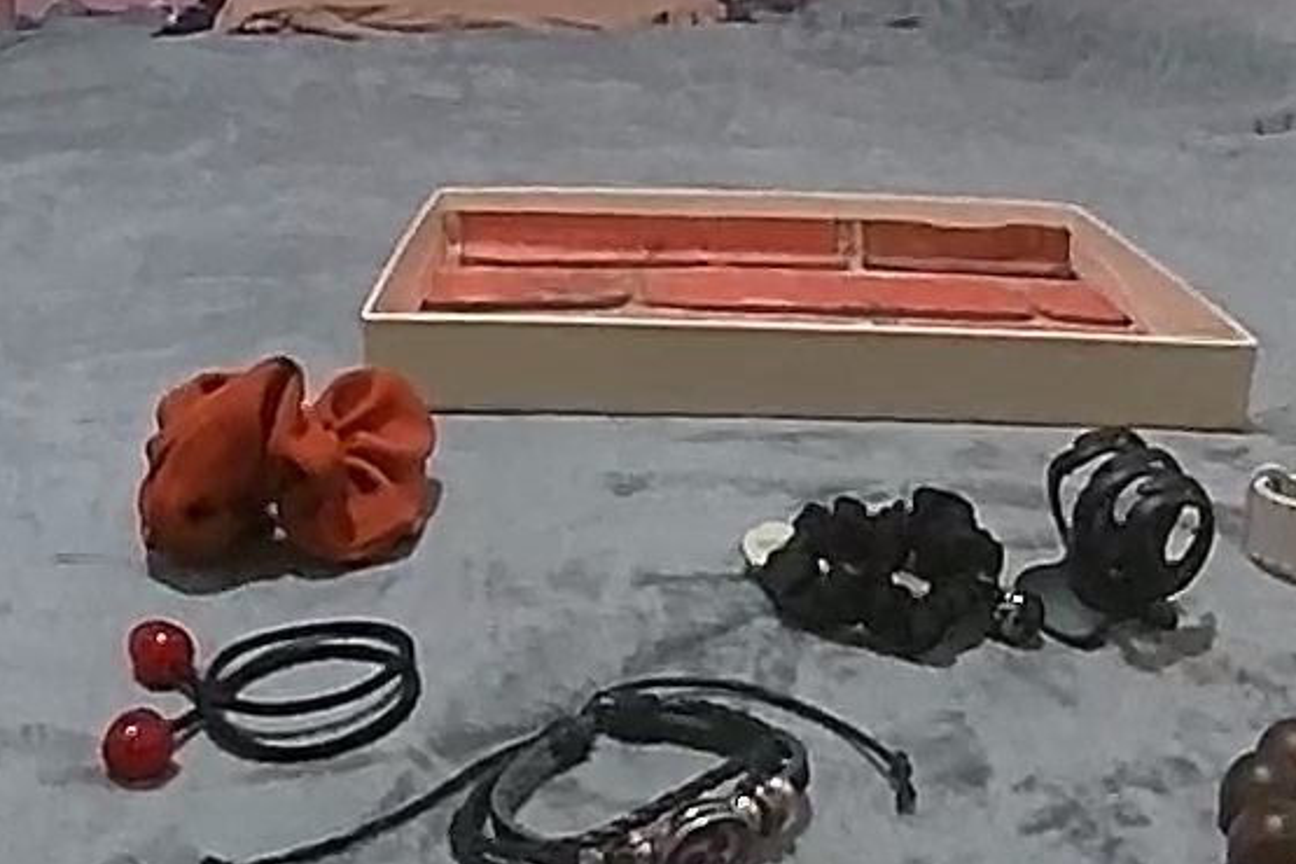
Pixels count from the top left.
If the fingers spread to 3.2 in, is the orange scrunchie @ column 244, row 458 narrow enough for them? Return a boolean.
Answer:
true
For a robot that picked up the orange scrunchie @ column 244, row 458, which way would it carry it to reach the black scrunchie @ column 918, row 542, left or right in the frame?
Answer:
right
